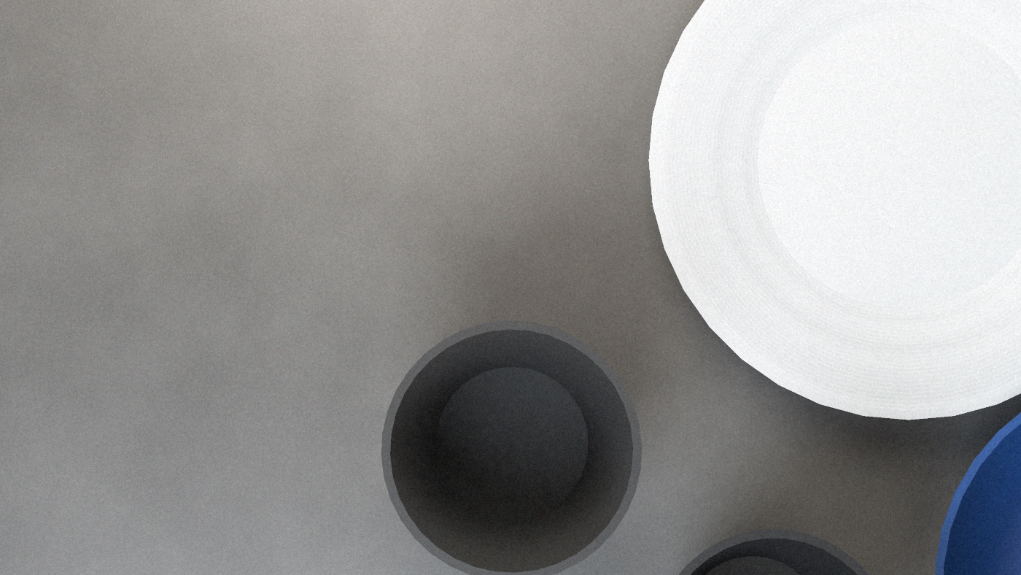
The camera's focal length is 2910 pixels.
Input: Give the depth of the spot at pixel [970, 280] relative to the camera. Answer in inches.
Output: Roughly 41.4 in
Input: Where along the depth axis is the cup at [511, 449], counting from the camera? Answer in inches.
Output: Roughly 41.4 in
Input: Estimate how far from the lens the spot at pixel [986, 483] is. Answer in inches.
Output: Roughly 40.4 in
Input: Compute the depth of the spot at pixel [473, 144] in camera coordinates. Answer in inches.
Output: Roughly 41.6 in
Input: From this vantage point, how far off is the spot at pixel [1003, 263]? Answer in inches.
Output: Roughly 41.4 in
